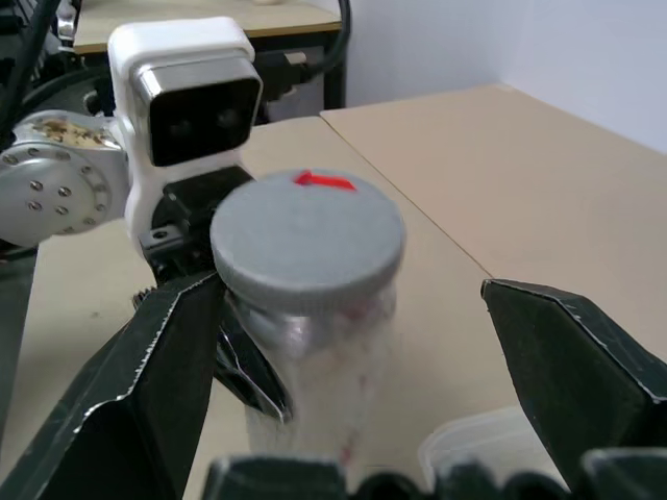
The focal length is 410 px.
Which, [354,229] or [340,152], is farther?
[340,152]

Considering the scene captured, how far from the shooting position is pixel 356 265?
88 millimetres

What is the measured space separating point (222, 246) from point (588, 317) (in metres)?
0.074

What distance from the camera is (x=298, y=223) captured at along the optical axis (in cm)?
9.8

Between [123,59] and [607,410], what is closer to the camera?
[607,410]

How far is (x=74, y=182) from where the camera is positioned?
0.200m

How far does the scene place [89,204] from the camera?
211mm

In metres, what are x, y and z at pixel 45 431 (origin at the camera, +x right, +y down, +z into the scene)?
(-0.038, 0.024, 0.054)

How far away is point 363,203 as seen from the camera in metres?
0.106

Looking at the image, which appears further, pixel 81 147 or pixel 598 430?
pixel 81 147

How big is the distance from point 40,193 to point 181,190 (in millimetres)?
90

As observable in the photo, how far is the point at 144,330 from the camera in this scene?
0.067 meters

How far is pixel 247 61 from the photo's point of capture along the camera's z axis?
14.1 cm

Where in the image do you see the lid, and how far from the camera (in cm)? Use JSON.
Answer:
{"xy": [307, 239], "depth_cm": 9.3}

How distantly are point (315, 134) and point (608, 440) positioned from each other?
610 millimetres

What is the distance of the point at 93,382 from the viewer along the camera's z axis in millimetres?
59

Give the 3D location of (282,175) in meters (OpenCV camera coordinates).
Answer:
(-0.012, -0.022, 0.118)
